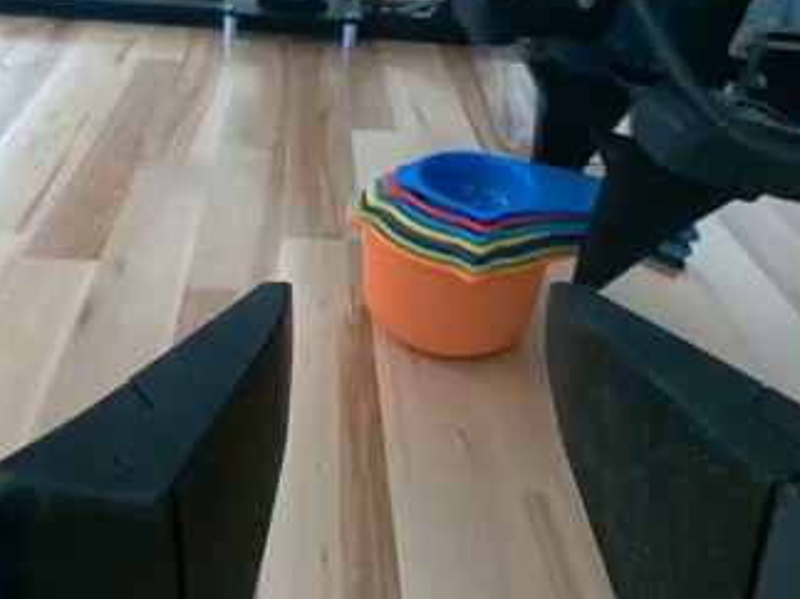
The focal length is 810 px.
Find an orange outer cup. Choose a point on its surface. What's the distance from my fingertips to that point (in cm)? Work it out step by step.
Where the fingertips would meet: at (431, 322), depth ≈ 11.0 cm
Orange outer cup: at (454, 315), depth ≈ 34.3 cm
Ahead = object depth - fingertip depth = 34.3 - 11.0 = 23.3 cm
Right of the fingertips ≈ 3.2 cm
Down from the fingertips ≈ 3.8 cm
Distance = √(ahead² + right² + down²) = √(23.3² + 3.2² + 3.8²) = 23.8 cm
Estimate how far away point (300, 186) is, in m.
0.484
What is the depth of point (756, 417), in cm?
6.9
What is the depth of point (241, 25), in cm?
72.8
